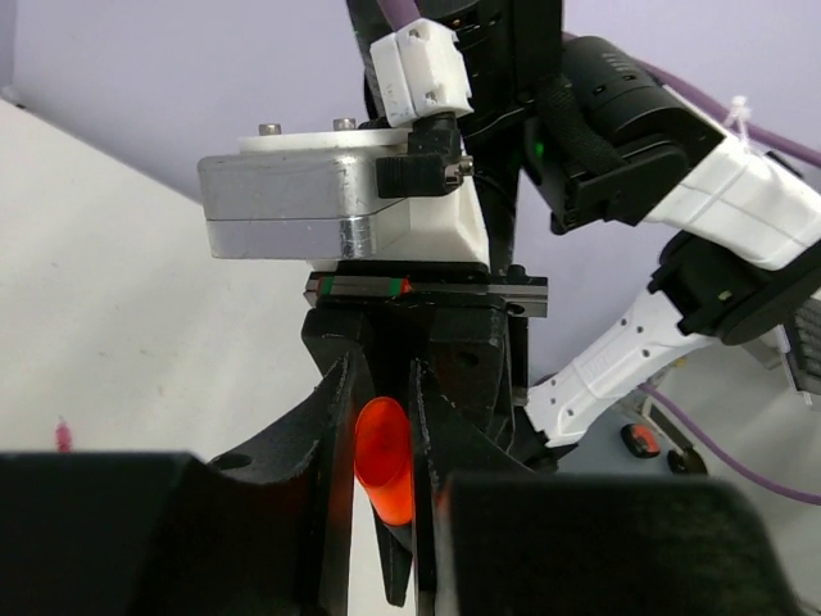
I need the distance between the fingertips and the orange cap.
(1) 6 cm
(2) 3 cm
(2)
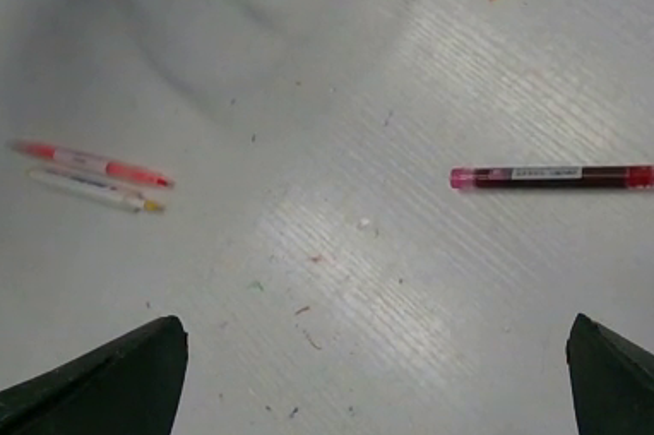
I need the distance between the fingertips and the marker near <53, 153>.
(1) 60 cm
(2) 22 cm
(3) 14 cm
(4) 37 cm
(4)
